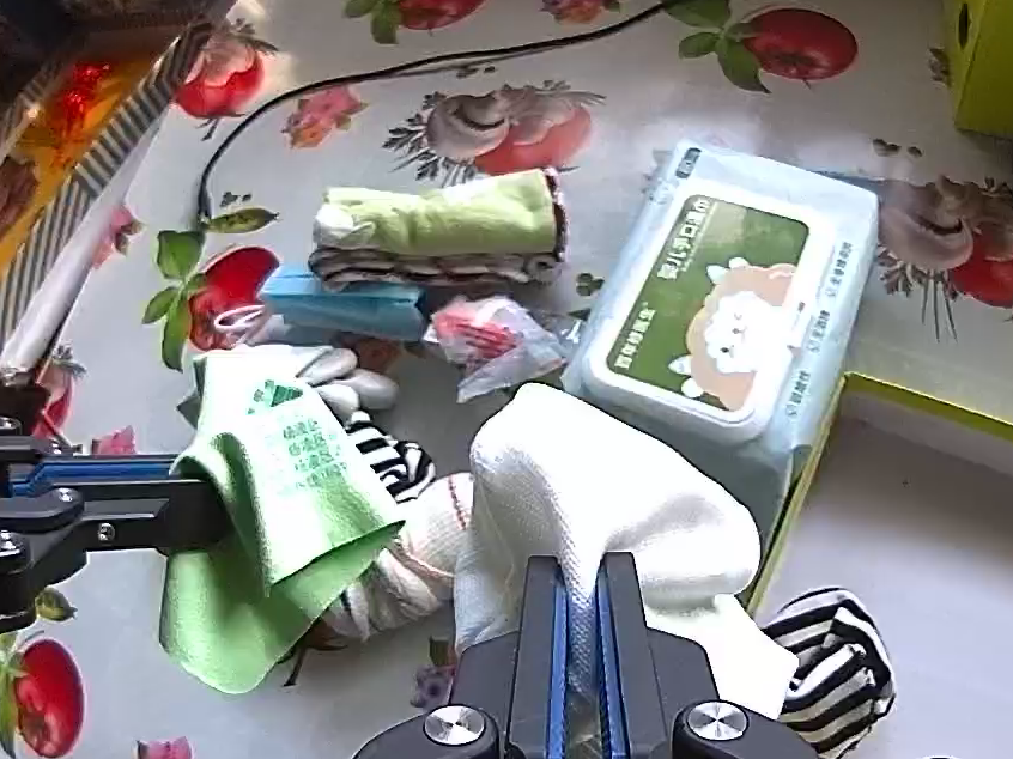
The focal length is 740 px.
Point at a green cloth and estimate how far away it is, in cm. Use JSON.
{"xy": [508, 212], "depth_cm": 31.0}
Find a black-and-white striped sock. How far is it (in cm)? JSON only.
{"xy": [841, 688], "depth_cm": 21.4}
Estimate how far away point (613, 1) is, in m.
0.427
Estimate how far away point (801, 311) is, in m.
0.239
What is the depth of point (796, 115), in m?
0.358
